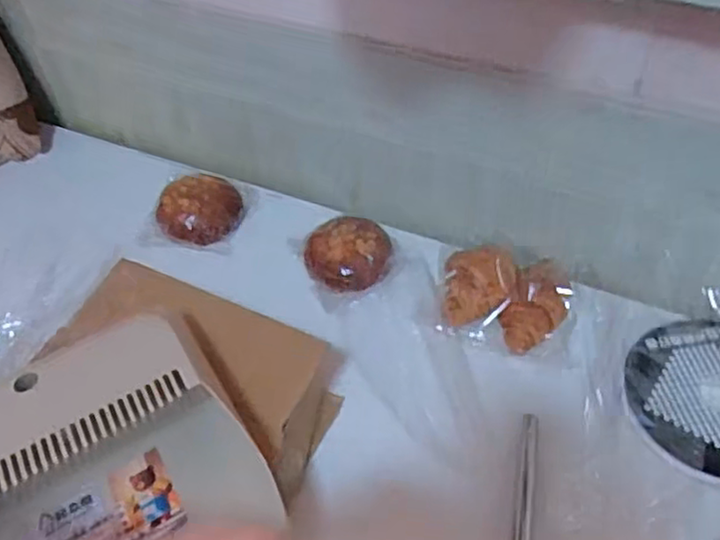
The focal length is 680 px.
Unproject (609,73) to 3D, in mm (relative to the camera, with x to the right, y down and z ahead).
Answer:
(225, -177, 613)

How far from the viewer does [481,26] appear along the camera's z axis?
658mm

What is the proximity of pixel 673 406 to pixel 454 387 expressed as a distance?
213 mm

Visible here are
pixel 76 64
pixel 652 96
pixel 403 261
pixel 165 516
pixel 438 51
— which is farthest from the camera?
pixel 76 64

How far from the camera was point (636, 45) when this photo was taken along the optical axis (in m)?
0.586

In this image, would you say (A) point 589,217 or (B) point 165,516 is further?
(A) point 589,217

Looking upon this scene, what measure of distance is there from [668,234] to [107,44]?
741mm

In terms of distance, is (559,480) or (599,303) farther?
(599,303)

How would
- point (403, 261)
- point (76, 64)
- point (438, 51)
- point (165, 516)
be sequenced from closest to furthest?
point (165, 516), point (438, 51), point (403, 261), point (76, 64)

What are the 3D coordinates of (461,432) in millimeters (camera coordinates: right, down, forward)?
(100, 160, 669)

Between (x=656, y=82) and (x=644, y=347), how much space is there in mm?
272

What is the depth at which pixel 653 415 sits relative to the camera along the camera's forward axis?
25.94 inches

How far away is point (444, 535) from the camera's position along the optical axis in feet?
1.977

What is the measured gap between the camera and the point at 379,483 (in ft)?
2.118

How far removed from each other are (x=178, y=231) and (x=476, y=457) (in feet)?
1.457

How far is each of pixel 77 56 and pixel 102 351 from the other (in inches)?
22.51

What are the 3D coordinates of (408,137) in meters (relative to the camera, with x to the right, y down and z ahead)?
(0.056, -0.152, 0.778)

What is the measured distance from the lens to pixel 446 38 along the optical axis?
26.86 inches

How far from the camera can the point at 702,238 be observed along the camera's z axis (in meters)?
0.670

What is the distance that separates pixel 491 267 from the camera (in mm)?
737

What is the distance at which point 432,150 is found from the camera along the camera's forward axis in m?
0.776

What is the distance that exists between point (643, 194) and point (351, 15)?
13.59 inches

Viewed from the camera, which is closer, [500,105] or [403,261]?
[500,105]
